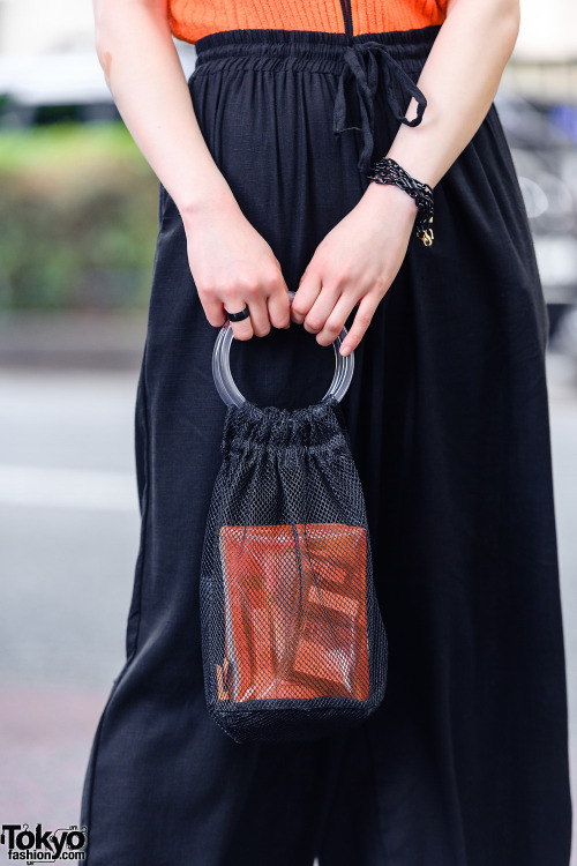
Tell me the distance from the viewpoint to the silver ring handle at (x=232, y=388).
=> 53.9 inches.
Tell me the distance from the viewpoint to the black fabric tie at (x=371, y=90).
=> 54.7 inches.
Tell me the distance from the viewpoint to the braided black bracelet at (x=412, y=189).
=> 53.8 inches.
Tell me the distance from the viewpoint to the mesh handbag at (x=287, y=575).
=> 52.4 inches.
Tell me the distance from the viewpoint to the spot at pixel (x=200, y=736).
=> 55.7 inches.
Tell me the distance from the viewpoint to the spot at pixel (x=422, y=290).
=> 56.5 inches.
